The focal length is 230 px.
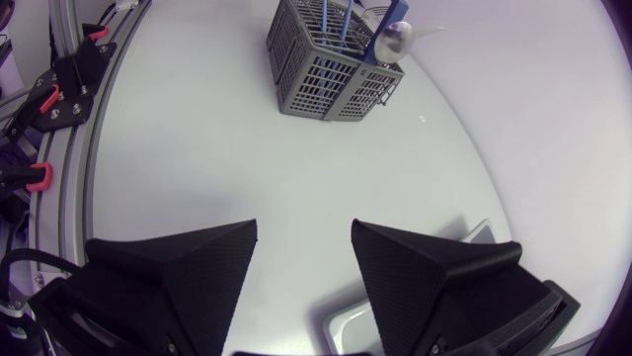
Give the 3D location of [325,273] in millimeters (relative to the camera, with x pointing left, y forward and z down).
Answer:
(-20, 223, 115)

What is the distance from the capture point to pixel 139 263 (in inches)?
1.53

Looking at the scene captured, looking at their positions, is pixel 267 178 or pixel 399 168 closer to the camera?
pixel 267 178

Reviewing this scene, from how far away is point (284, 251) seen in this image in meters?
0.220

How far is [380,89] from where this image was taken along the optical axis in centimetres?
29.3

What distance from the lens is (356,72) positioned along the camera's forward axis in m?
0.248

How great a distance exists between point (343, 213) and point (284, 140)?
0.118 meters

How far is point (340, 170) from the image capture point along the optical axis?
0.301 meters

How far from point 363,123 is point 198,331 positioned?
37.1 centimetres

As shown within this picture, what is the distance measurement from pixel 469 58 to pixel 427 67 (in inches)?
7.24

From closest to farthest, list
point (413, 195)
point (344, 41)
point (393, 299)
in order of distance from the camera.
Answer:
point (393, 299)
point (344, 41)
point (413, 195)

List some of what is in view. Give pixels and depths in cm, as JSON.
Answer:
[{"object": "basket", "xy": [331, 69], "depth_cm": 24.4}]

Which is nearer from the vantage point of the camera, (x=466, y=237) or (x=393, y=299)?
(x=393, y=299)

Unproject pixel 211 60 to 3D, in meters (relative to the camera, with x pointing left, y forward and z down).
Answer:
(0.155, 0.315, -0.173)

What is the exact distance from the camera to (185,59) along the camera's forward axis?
295 millimetres

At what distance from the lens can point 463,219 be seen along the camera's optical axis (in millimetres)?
367

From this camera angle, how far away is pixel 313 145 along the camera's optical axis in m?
0.303

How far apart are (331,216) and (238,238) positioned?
0.594 ft
